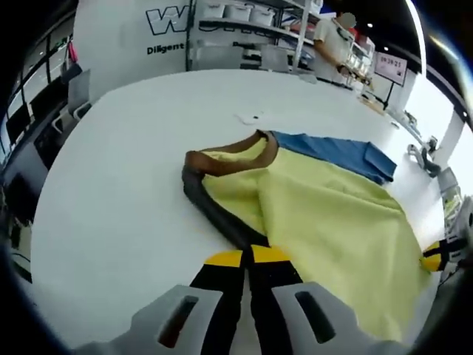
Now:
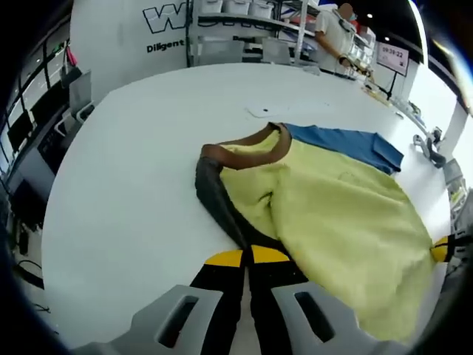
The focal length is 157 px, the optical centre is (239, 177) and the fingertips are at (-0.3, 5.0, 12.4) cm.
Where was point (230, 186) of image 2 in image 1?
[213, 191]
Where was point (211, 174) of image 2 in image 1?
[193, 180]
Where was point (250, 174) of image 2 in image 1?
[233, 181]
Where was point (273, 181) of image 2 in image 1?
[258, 188]
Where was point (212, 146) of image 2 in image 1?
[195, 153]
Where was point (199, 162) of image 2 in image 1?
[184, 168]
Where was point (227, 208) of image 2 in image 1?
[217, 212]
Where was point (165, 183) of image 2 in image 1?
[155, 186]
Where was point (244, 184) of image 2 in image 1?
[228, 190]
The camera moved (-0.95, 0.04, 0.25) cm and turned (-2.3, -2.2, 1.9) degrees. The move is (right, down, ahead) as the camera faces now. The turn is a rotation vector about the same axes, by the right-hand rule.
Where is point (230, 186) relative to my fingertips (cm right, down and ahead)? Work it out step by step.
Same point in image 1: (213, 191)
Lens distortion: small
Corrected for the turn = (213, 191) rotated by (2.3, 2.2, -1.9) degrees = (220, 185)
Disparity in x = 220 - 230 = -10 px
Pixels from centre = 220 - 239 = -19 px
Depth = (focal length * move right - pixels from centre * move ahead) / disparity = (157 * (-0.95) - (-19) * 0.25) / (-10) = (-149.15 - (-4.75)) / (-10) = -144.4 / (-10) = 14.4 cm
Right of the camera = (x - centre x) * depth / focal length = (230 - 239) * 14.4 / 157 = -0.8 cm
Down from the camera = (y - centre y) * depth / focal length = (186 - 177) * 14.4 / 157 = 0.8 cm
Offset = (right, down, depth) - fingertips = (-0.8, 0.8, 14.4) - (-0.3, 5.0, 12.4) = (-0.5, -4.2, 2.0) cm
Between the fingers? no
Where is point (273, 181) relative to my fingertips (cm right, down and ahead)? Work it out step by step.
Same point in image 1: (258, 188)
Lens distortion: small
Corrected for the turn = (258, 188) rotated by (2.3, 2.2, -1.9) degrees = (264, 181)
Disparity in x = 264 - 273 = -9 px, too small to triangulate
Depth by eye ≈ 15.0 cm
Right of the camera = (x - centre x) * depth / focal length = (273 - 239) * 15.0 / 157 = 3.2 cm
Down from the camera = (y - centre y) * depth / focal length = (181 - 177) * 15.0 / 157 = 0.4 cm
Offset = (right, down, depth) - fingertips = (3.2, 0.4, 15.0) - (-0.3, 5.0, 12.4) = (3.5, -4.6, 2.6) cm
Between the fingers? no
